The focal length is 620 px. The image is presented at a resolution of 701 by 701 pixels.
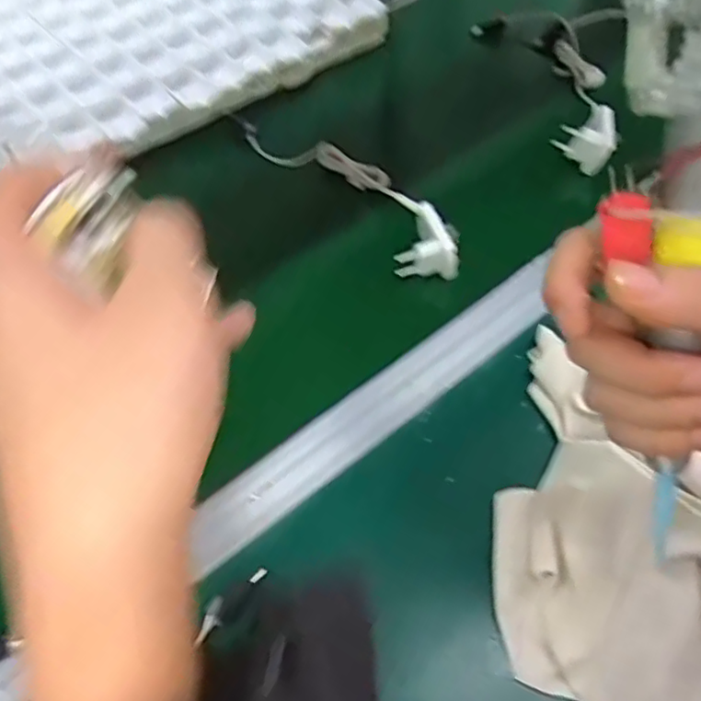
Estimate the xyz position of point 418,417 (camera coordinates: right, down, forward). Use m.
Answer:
(0.049, 0.048, 0.450)

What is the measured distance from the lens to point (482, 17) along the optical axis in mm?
756

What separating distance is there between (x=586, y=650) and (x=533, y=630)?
3.1 cm

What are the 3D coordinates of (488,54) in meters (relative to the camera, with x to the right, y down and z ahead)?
(0.174, -0.371, 0.782)

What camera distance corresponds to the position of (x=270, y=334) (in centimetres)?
65.4

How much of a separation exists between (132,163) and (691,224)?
0.535 meters

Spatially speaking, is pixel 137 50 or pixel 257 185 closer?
pixel 257 185

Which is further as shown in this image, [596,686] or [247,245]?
[247,245]

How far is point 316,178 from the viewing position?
2.028 ft

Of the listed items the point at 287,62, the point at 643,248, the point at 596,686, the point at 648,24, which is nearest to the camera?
the point at 648,24

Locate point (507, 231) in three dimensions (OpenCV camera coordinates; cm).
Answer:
(17.3, -13.2, 68.8)

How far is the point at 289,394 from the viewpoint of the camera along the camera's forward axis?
0.665 metres

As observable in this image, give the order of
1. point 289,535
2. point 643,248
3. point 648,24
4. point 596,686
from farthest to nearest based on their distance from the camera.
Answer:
point 289,535 > point 596,686 > point 643,248 > point 648,24

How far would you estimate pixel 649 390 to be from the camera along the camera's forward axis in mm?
225

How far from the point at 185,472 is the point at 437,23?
768mm

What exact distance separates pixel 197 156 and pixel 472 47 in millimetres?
396

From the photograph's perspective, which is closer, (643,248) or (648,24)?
(648,24)

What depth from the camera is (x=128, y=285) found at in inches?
6.49

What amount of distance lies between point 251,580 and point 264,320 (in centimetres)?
32.3

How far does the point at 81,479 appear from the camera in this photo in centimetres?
14.7

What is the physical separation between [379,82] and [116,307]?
0.711m

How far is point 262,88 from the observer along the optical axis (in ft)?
2.204

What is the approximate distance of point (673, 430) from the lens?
0.765 ft
